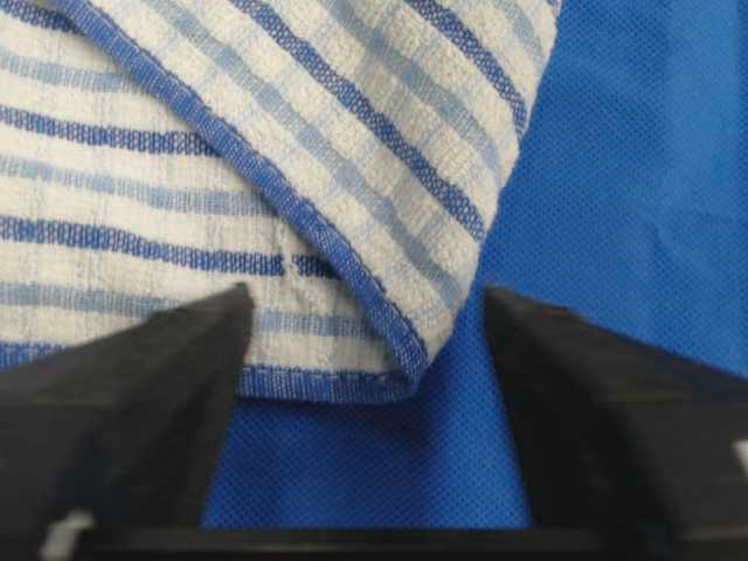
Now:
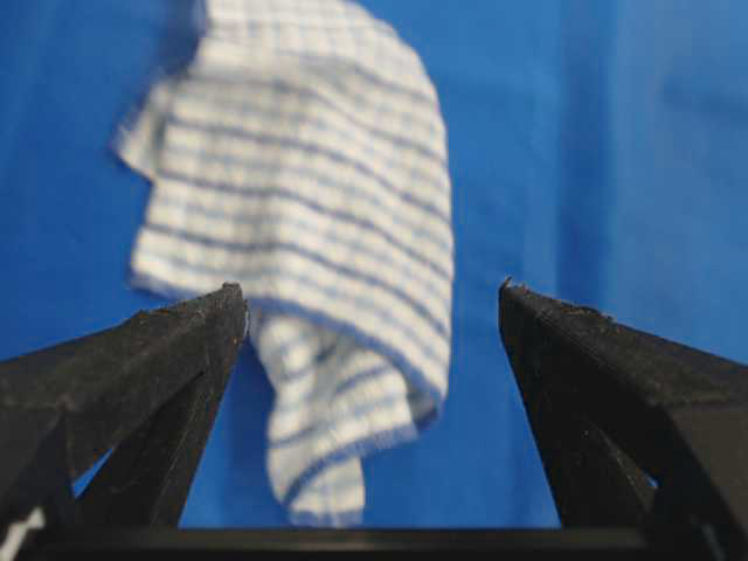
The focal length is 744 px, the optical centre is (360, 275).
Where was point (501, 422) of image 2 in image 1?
[627, 230]
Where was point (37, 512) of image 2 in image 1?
on the gripper
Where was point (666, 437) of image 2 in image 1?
on the gripper
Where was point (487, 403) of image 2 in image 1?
[601, 198]
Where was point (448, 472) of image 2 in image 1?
hidden
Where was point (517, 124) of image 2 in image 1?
out of view
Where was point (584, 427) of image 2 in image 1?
on the gripper
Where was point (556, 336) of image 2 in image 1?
on the gripper
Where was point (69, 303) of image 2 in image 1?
out of view
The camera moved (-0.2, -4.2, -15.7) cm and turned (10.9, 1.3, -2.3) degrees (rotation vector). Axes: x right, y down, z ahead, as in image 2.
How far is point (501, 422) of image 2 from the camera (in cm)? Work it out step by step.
In image 1: (627, 230)
Lens distortion: small
With the camera's turn undone = (627, 230) rotated by (-10.9, -1.3, 2.3) degrees = (609, 382)
Shift in x = 609 - 501 = 108 px
Pixels from centre = 609 - 360 = 249 px
Depth = (focal length * move right - pixels from centre * move ahead) / shift = (744 * (-0.2) - 249 * (-15.7)) / 108 = (-148.8 - (-3909.3)) / 108 = 3760.5 / 108 = 34.8 cm
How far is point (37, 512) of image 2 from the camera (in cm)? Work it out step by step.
In image 1: it moves with the camera, so can't triangulate
Depth ≈ 8.8 cm
